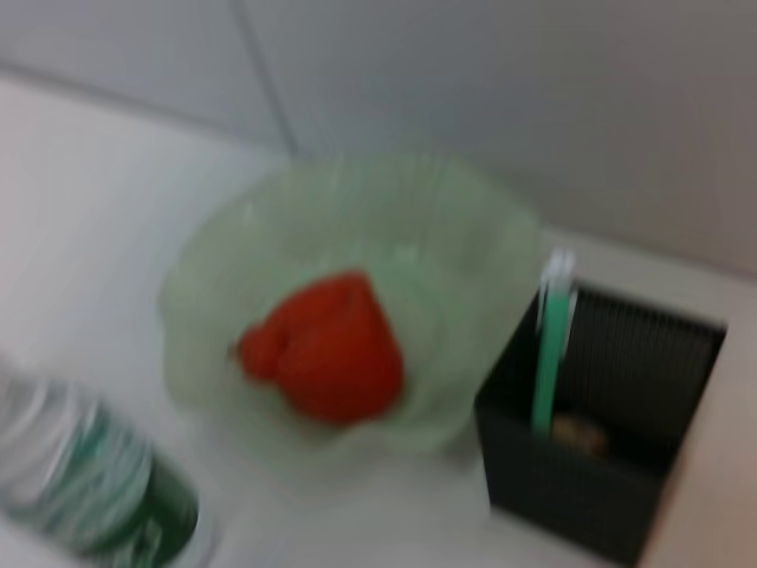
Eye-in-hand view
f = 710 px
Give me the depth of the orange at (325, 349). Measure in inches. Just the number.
13.8
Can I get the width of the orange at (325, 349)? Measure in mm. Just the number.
68
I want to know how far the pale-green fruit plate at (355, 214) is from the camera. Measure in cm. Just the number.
45.4
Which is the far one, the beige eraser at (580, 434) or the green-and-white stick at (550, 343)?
beige eraser
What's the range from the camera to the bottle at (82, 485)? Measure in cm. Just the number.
27.4
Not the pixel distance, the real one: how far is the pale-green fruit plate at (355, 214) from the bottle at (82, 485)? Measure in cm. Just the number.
23.6
